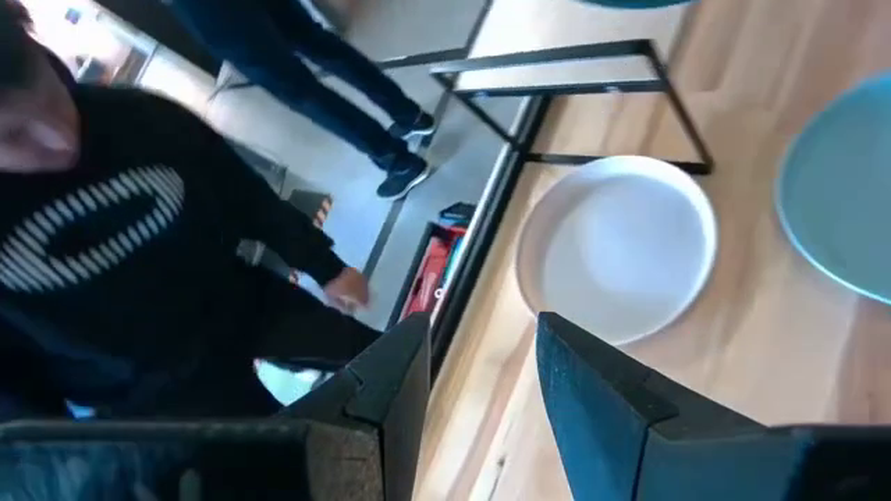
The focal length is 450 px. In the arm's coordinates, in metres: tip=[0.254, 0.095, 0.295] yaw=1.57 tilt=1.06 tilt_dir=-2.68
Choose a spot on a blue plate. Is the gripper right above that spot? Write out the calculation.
Blue plate: pixel (833, 183)
Where the gripper would land: (734, 457)
Error right in the image ≈ 0.121 m
Error up in the image ≈ 0.178 m
Image right, in the arm's axes = (cos(yaw), sin(yaw)) = (cos(1.57), sin(1.57)) = (0.001, 1.000)
Image up, in the arm's axes = (-sin(yaw), cos(yaw)) = (-1.000, 0.001)
Move = error right * image right + error up * image up = 0.121 * (0.001, 1.000) + 0.178 * (-1.000, 0.001) = (-0.178, 0.121) m
Target = tip + move = (0.254, 0.095) + (-0.178, 0.121) = (0.076, 0.216) m
Length of the move = sqrt((-0.178)^2 + 0.121^2) = 0.215 m
Lined up (within 0.02 m)? 0.215 >= 0.02, so no
